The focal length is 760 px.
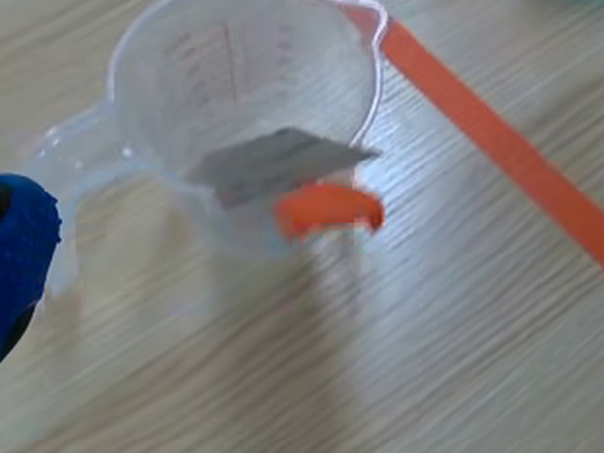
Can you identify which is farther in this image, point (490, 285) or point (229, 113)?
point (229, 113)

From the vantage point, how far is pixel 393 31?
0.378 meters

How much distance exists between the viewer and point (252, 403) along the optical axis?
11.42 inches

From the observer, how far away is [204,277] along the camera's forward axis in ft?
1.036

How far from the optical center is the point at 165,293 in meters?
0.313

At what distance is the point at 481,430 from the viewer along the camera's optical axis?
28.2 cm

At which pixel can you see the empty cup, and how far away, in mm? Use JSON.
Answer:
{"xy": [194, 62], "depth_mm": 299}

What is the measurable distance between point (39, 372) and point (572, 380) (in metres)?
0.203

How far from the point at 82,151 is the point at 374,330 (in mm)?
130

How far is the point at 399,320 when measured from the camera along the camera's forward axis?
304 millimetres

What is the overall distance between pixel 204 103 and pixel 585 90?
0.179 m

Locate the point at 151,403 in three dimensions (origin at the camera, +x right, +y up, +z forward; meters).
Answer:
(-0.056, -0.066, 0.291)

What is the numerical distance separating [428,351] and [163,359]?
0.337 feet

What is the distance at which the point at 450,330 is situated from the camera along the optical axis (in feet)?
0.988

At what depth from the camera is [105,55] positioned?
1.234ft

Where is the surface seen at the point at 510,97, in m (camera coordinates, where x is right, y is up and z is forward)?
(0.098, 0.061, 0.355)

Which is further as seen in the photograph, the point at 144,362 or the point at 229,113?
the point at 229,113

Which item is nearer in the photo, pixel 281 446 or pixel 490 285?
pixel 281 446
